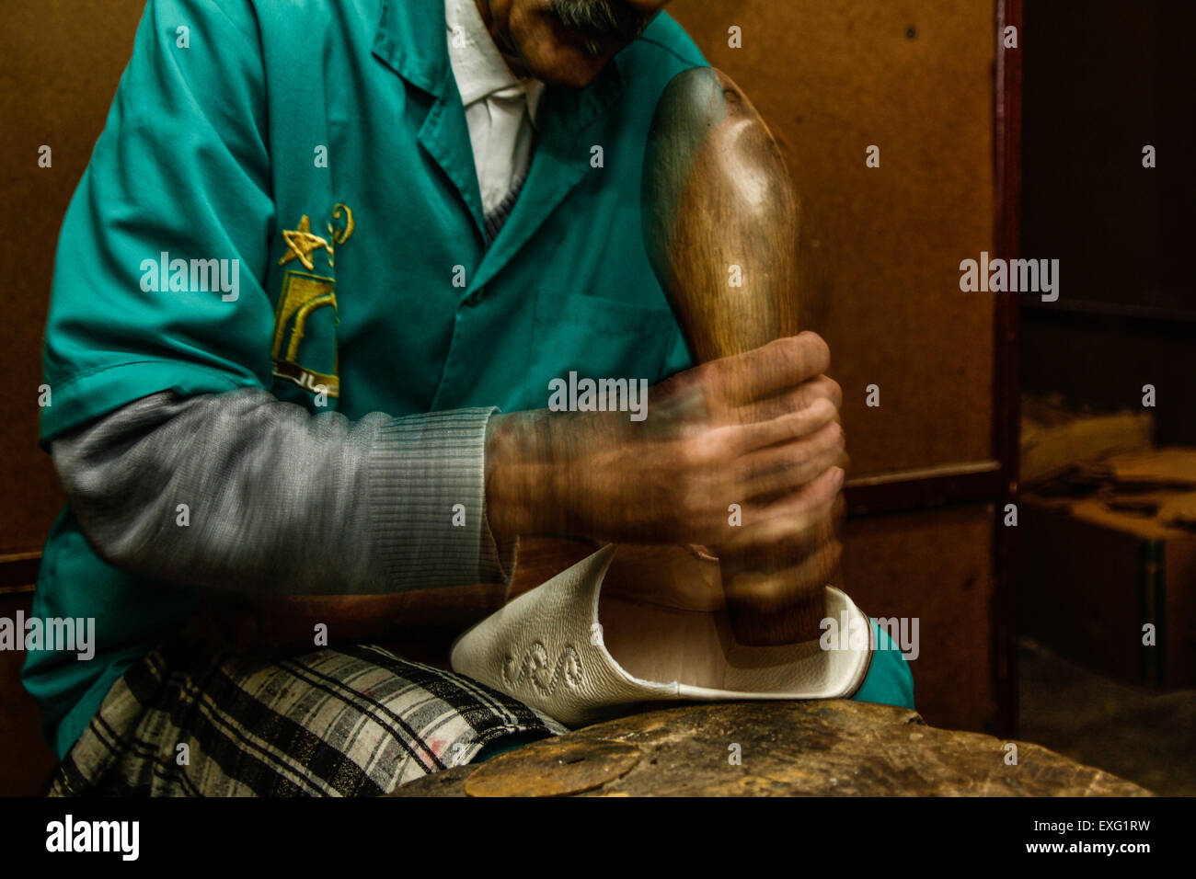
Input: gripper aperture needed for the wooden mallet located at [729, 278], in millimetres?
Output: I'd say 67 millimetres.
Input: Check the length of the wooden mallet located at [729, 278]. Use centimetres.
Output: I make the wooden mallet located at [729, 278] about 29 centimetres.
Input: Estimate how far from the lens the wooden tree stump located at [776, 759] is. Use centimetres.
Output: I'd estimate 58 centimetres.
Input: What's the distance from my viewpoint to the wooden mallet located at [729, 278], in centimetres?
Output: 67 centimetres or so.
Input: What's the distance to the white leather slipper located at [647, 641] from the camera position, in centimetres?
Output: Close to 70 centimetres.
